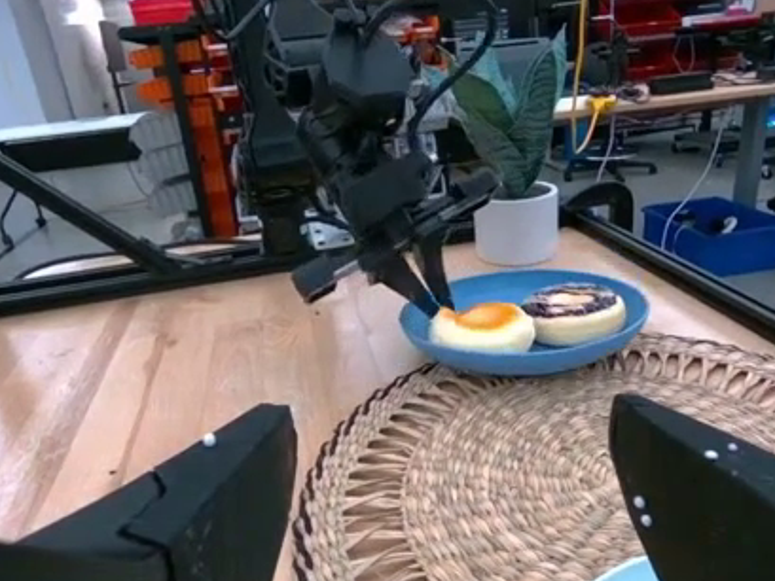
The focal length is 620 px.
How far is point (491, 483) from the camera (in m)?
0.355
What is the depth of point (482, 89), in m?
0.594
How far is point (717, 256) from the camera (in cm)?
260.9
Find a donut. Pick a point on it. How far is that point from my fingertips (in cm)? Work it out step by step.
Where the fingertips would meet: at (457, 419), depth: about 10.9 cm
Donut: at (576, 309), depth: about 46.8 cm
Forward = object depth - fingertip depth = 46.8 - 10.9 = 35.9 cm
Right of the fingertips: about 12.6 cm
Down from the fingertips: about -2.2 cm
Total distance = sqrt(forward^2 + right^2 + down^2) = sqrt(35.9^2 + 12.6^2 + (-2.2)^2) = 38.1 cm
